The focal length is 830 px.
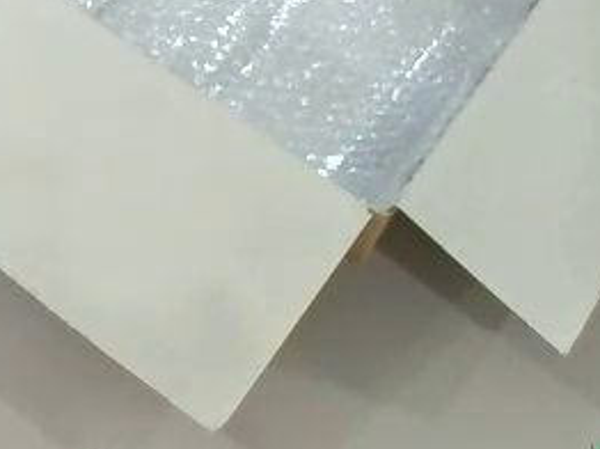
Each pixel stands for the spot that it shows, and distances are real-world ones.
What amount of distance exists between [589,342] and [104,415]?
0.945 ft

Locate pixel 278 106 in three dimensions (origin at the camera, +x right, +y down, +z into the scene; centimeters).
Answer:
(-1.3, -7.1, 49.8)

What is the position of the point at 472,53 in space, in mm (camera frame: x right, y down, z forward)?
(107, -107, 502)

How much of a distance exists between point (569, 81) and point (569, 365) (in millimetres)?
170

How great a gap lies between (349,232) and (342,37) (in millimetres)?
178

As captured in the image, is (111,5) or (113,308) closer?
(113,308)

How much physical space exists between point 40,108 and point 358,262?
0.20 meters

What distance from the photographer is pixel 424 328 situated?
1.552 ft

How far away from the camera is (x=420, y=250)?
1.592 ft

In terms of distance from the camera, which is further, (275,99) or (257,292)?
(275,99)

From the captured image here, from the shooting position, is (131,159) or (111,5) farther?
(111,5)

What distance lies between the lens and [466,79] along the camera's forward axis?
1.568 ft

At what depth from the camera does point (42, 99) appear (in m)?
0.40

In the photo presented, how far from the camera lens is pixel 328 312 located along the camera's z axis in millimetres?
473

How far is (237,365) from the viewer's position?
1.257ft

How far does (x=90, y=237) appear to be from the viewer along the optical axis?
395 millimetres

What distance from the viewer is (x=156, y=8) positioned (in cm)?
51.3

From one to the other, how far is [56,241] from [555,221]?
0.25 meters

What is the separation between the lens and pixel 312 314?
0.47 meters

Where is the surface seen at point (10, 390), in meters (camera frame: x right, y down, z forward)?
(-0.167, 0.094, 0.451)

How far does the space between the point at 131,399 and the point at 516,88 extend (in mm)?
267
